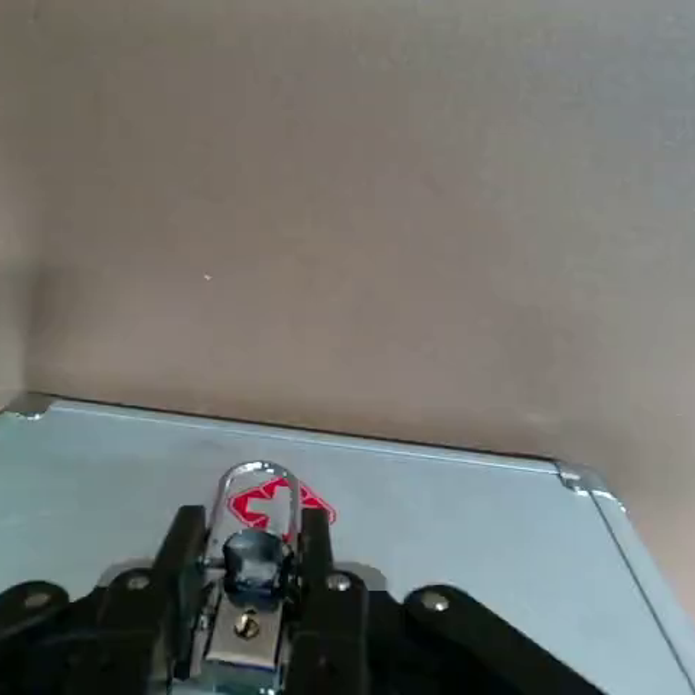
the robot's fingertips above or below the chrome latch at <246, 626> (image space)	above
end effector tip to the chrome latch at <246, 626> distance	3.2 cm
